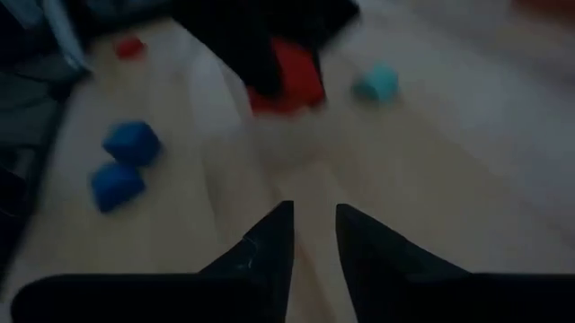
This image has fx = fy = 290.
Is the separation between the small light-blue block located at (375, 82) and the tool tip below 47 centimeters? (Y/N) Y
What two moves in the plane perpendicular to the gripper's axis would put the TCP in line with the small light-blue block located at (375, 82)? 6.6 centimeters to the right; 3.2 centimeters up
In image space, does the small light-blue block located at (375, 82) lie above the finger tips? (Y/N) Y
